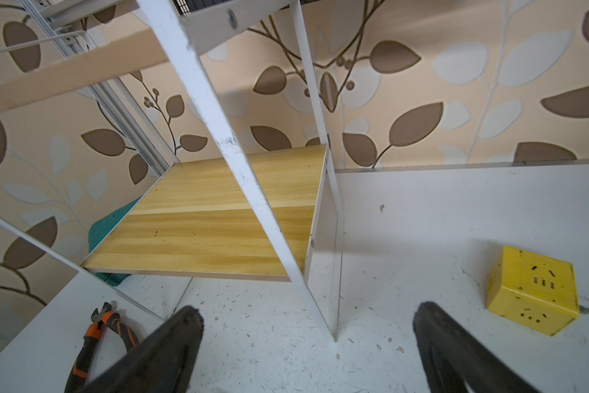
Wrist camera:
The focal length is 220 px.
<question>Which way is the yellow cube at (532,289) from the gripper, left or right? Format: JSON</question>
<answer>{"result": "right"}</answer>
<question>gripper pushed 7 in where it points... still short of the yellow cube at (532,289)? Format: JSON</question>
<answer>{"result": false}</answer>
